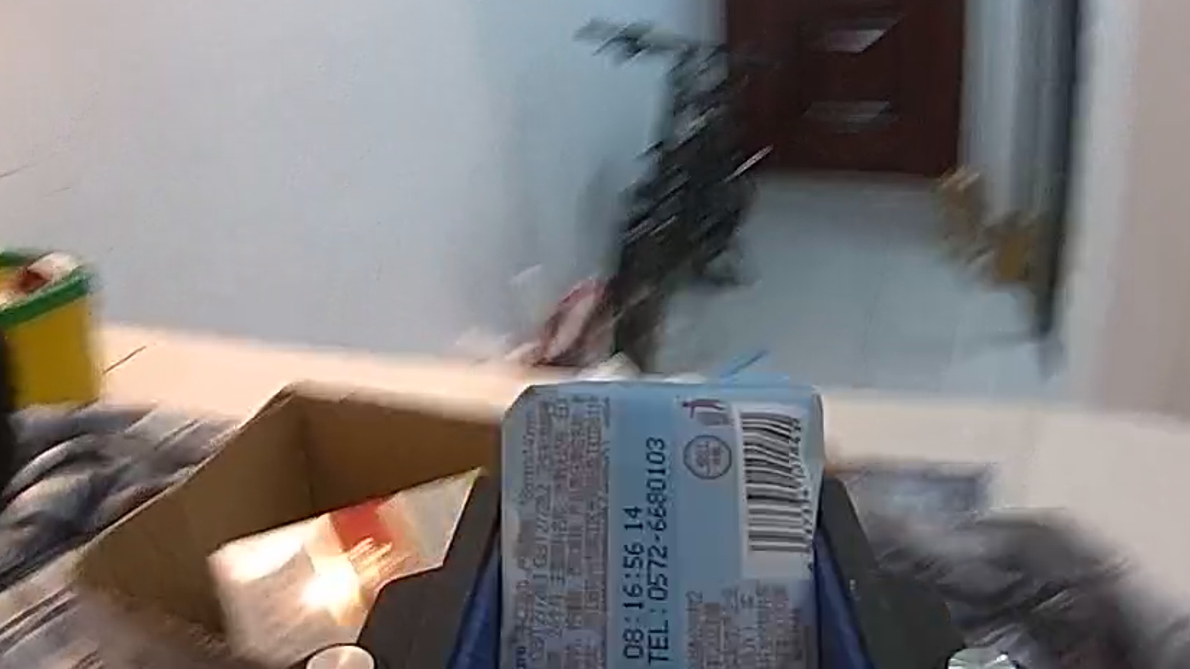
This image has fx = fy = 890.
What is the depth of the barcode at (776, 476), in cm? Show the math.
Physical size ≈ 1.8 cm
Edge pixels: (772, 411), (782, 556)
Size in pixels = √((782 − 772)² + (556 − 411)²) = 145 px
Distance = focal length × physical size / size in pixels = 890 × 1.8 / 145 = 11.0 cm
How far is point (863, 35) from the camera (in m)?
3.93
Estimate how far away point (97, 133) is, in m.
0.88
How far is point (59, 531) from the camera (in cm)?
36.2
